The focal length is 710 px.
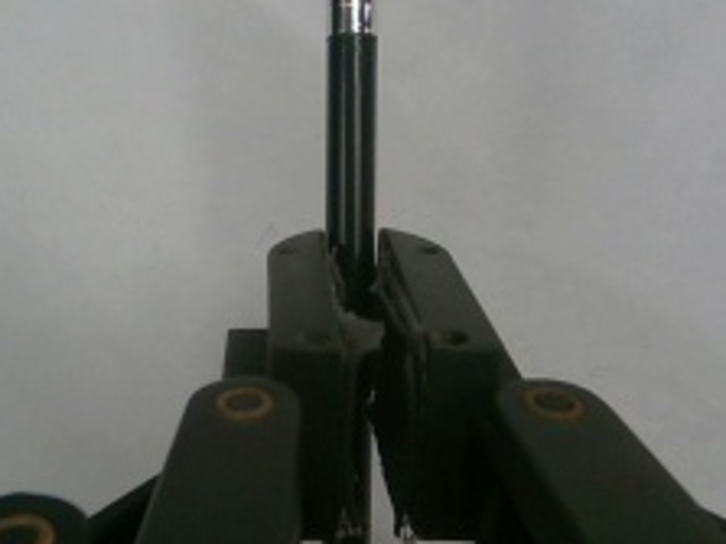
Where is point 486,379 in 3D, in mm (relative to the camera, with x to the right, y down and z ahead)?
(13, 12, 80)

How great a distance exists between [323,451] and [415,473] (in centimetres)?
1.0

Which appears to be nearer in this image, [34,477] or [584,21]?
[34,477]

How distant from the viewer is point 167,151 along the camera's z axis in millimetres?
162

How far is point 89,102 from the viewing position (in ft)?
0.54

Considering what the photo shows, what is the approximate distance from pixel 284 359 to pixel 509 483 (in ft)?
0.09

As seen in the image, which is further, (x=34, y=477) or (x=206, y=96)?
(x=206, y=96)

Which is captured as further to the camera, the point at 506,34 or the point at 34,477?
the point at 506,34

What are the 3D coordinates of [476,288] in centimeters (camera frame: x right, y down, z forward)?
(2.4, 0.3, 15.5)

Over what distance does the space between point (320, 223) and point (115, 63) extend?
66 mm

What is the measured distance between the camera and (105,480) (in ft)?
0.48

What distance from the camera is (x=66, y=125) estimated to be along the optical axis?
164mm

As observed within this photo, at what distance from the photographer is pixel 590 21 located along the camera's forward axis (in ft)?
0.56

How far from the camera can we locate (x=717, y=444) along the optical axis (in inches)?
5.88

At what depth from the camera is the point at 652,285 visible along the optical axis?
15.6 centimetres

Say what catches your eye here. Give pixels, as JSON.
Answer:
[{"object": "brush", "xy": [349, 115]}]

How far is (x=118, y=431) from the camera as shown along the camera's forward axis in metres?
0.15

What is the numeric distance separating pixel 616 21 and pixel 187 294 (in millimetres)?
118
